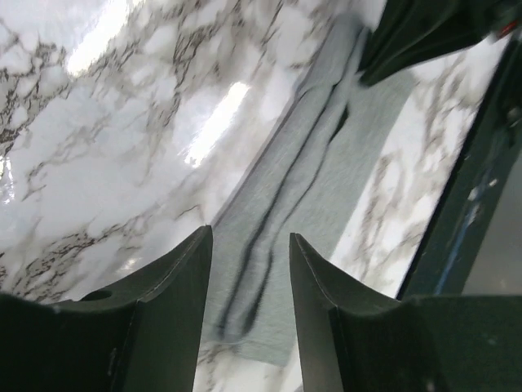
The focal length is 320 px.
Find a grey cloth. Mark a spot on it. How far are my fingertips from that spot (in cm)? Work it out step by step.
Where the fingertips would meet: at (249, 240), depth ≈ 14.9 cm
Grey cloth: at (303, 188), depth ≈ 24.0 cm
Ahead = object depth - fingertip depth = 24.0 - 14.9 = 9.1 cm
Right of the fingertips ≈ 3.7 cm
Down from the fingertips ≈ -2.7 cm
Straight-line distance = sqrt(ahead^2 + right^2 + down^2) = sqrt(9.1^2 + 3.7^2 + (-2.7)^2) = 10.2 cm
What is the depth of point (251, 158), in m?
0.214
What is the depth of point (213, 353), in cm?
21.8
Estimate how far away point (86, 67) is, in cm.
15.4
